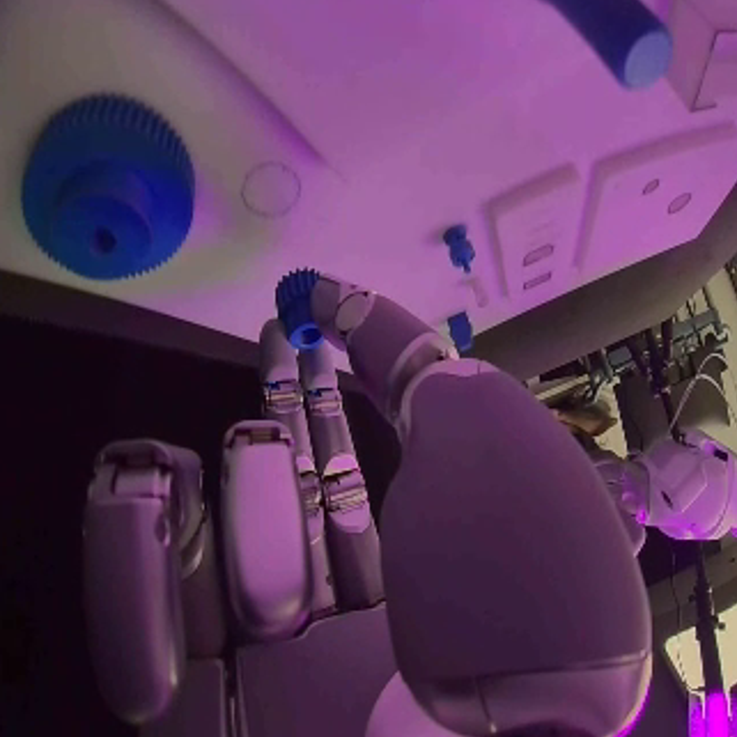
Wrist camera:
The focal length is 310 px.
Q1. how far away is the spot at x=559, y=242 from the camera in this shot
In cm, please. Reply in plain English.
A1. 18.0 cm.

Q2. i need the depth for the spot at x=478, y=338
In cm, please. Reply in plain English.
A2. Maybe 32.8 cm.

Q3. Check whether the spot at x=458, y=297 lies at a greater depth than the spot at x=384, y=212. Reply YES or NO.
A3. YES.

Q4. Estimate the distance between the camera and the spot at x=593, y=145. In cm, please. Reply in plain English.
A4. 11.9 cm from the camera.

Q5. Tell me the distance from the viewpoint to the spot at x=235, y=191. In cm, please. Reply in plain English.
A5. About 11.0 cm.

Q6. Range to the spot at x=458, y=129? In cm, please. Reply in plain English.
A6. The spot at x=458, y=129 sits about 10.8 cm away.

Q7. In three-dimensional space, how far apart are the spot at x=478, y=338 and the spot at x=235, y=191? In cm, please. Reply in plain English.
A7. 28.0 cm

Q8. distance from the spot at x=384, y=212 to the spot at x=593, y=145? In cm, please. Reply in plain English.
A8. Somewhere around 11.1 cm.

